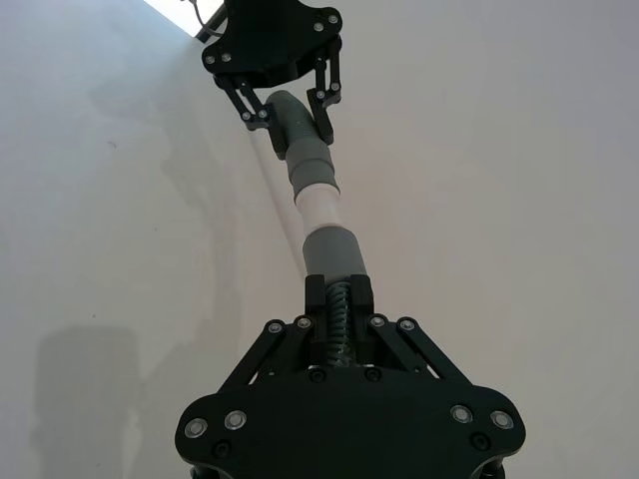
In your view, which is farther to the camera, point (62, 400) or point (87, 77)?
point (87, 77)

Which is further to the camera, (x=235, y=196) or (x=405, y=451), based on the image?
(x=235, y=196)

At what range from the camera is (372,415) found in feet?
0.358

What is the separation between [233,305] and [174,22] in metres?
0.440

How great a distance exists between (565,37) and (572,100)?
3.21 inches

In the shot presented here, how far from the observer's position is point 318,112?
24.1cm

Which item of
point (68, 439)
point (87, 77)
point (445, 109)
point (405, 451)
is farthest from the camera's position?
point (445, 109)

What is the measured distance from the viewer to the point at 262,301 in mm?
355

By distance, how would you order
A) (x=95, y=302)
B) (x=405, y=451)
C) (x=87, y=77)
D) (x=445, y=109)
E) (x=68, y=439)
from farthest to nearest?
(x=445, y=109) > (x=87, y=77) > (x=95, y=302) > (x=68, y=439) > (x=405, y=451)

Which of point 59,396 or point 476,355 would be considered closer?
point 59,396

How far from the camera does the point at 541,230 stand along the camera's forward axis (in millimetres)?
386

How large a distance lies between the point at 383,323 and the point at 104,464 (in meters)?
0.175

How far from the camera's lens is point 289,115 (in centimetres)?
25.3

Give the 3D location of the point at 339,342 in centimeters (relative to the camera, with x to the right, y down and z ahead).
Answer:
(0.7, 4.0, 15.3)

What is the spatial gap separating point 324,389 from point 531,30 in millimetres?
509

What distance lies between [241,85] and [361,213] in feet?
0.893

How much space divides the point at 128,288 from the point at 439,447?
240 mm

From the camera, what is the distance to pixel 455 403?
112 mm

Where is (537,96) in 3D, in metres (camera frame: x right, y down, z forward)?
(0.240, -0.159, 0.432)

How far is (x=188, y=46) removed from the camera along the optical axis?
0.534 meters

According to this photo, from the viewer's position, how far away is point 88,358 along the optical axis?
23.0cm

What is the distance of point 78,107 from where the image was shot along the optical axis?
0.335 metres

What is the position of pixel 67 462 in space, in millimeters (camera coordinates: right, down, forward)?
(-129, 114, 198)
